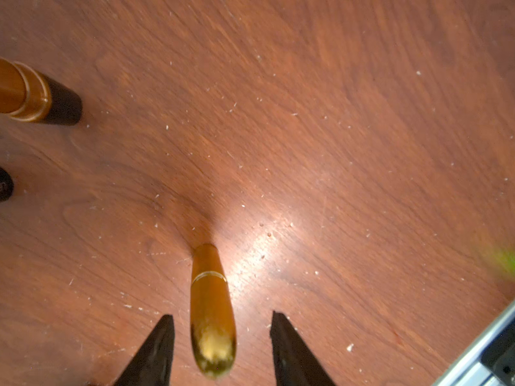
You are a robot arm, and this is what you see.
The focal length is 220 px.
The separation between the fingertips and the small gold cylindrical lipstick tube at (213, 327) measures 0.6 in.
